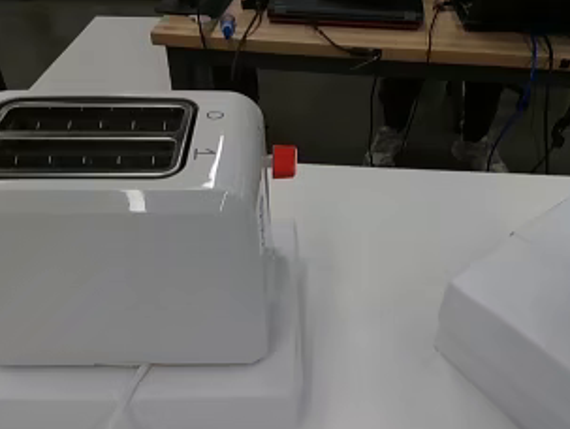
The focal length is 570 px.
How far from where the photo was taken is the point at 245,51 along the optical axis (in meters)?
1.173

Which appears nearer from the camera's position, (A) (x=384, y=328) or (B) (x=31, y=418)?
(B) (x=31, y=418)

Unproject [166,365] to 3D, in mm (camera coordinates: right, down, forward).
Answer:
(-101, 129, 489)

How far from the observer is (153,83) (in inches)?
64.20

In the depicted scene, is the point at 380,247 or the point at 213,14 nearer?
the point at 380,247

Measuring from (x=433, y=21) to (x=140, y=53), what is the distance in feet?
3.140

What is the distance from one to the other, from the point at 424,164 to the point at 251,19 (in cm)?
95.5

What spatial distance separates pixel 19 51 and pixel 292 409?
255.3 centimetres

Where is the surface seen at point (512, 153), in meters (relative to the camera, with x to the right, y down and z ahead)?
(0.794, -0.214, 1.996)

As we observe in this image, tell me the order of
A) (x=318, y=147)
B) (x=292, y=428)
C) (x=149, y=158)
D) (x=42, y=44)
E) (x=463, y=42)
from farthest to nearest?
(x=42, y=44), (x=318, y=147), (x=463, y=42), (x=292, y=428), (x=149, y=158)

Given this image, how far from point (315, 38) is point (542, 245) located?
757 mm

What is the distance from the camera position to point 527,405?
1.565 feet

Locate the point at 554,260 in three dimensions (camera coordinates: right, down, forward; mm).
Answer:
(236, 41, 503)

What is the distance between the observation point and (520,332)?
44.9cm

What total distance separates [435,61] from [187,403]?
2.847 ft

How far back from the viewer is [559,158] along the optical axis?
6.409ft

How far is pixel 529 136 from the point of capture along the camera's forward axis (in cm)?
206.7

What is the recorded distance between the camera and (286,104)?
2.252 m

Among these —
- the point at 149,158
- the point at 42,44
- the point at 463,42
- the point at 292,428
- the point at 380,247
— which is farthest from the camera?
the point at 42,44

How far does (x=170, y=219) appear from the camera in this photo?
385mm

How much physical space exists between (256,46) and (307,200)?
20.75 inches

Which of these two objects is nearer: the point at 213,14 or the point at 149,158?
the point at 149,158

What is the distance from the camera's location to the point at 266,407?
47.8 cm
